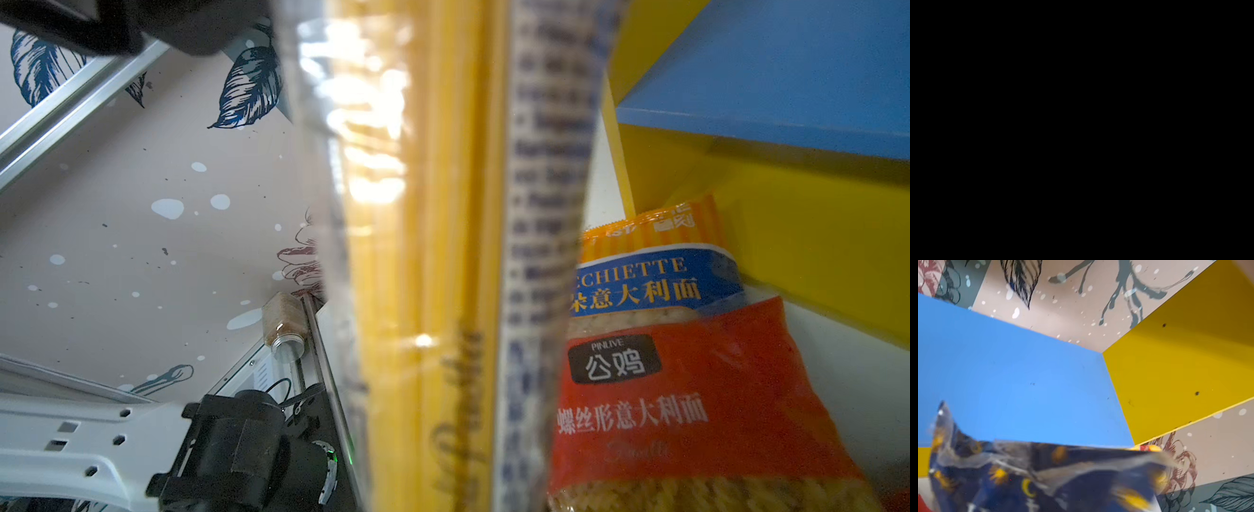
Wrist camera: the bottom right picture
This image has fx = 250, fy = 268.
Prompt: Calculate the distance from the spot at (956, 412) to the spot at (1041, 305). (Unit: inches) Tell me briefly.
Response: Somewhere around 18.3 inches.

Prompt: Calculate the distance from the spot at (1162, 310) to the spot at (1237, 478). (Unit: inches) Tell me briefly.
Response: Somewhere around 17.9 inches.

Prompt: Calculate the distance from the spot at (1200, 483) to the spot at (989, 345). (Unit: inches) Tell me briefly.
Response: Somewhere around 26.5 inches.

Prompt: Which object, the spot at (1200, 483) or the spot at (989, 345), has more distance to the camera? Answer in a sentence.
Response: The spot at (1200, 483) is further.

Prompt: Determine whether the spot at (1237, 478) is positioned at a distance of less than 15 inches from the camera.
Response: No

